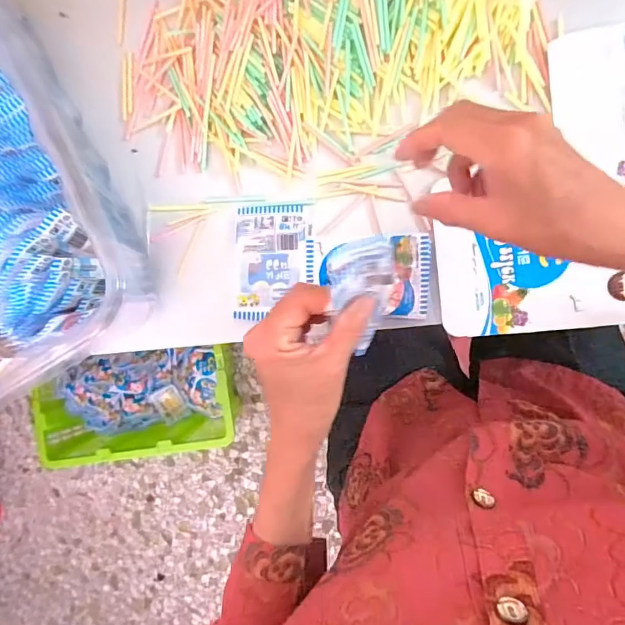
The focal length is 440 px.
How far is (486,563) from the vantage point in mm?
245

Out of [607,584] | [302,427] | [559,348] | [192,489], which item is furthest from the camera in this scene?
[192,489]

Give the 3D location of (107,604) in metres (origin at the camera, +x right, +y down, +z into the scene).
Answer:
(-0.531, 0.756, 1.139)

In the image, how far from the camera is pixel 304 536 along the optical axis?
324 millimetres

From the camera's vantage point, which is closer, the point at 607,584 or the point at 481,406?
the point at 607,584

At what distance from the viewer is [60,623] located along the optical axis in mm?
1139

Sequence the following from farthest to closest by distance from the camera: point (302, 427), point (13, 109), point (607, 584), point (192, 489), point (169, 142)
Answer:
point (192, 489) → point (169, 142) → point (13, 109) → point (302, 427) → point (607, 584)

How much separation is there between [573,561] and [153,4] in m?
0.57

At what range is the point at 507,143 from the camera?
0.23 meters

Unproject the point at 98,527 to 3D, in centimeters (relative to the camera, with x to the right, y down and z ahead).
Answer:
(-55.4, 55.5, 113.9)

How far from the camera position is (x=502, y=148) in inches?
9.32

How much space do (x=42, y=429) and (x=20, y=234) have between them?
84.9cm

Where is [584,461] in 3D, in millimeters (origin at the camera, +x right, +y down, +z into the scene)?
(193, 106, 313)

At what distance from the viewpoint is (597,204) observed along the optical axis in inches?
8.98

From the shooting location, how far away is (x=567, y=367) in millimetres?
470

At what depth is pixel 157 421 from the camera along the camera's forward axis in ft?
3.50

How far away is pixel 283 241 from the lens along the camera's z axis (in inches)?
16.03

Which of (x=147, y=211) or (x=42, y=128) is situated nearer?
(x=42, y=128)

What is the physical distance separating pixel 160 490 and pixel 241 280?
91.0 cm

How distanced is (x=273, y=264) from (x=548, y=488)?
0.921ft

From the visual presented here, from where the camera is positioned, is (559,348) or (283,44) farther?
(559,348)

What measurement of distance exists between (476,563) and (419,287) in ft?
0.65

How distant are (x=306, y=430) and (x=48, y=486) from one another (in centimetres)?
117.0
